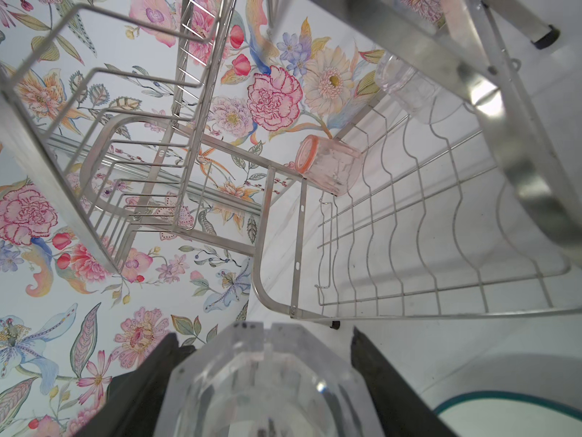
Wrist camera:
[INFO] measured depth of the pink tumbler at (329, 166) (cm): 37.1
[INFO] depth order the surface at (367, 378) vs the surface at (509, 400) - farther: surface at (509, 400)
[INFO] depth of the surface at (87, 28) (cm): 42.7
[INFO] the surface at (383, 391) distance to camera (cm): 7.4
